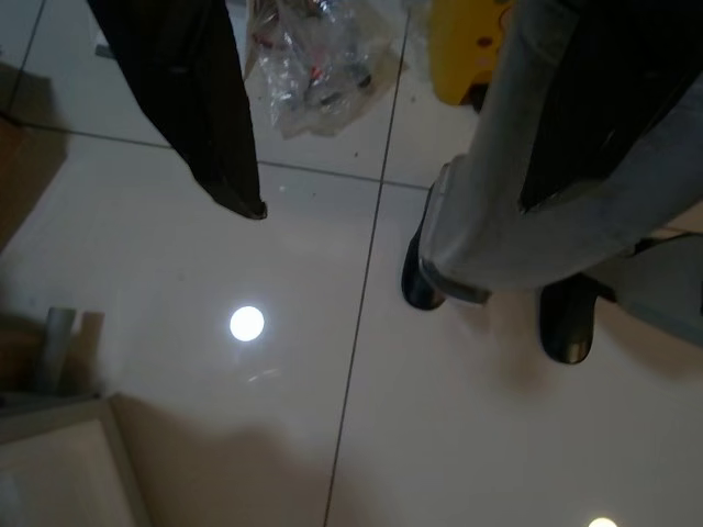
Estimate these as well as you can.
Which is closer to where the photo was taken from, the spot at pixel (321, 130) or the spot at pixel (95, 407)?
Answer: the spot at pixel (95, 407)
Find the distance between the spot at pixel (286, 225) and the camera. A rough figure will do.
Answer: 63 cm
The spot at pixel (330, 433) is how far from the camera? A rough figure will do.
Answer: 59 cm
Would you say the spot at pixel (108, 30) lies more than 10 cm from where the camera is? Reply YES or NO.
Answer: NO
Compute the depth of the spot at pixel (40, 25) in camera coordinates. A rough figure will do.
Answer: 67 cm
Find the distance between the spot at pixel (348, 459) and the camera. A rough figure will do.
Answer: 58 cm
